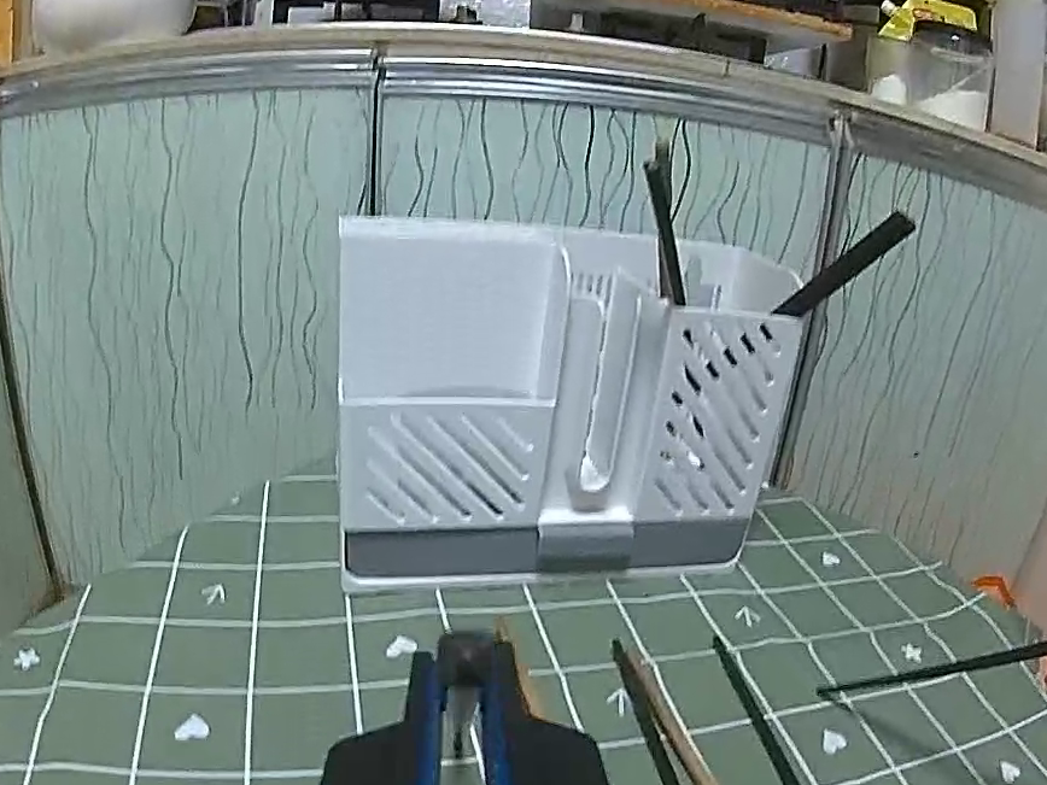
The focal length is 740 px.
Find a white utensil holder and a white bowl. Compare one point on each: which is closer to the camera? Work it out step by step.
White utensil holder: at (538, 414), depth ~ 36.0 cm
White bowl: at (89, 6), depth ~ 57.1 cm
Depths: 36.0 < 57.1
Closer: white utensil holder
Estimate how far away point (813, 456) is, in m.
0.751
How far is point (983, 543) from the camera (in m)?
0.791
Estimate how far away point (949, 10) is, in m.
0.696
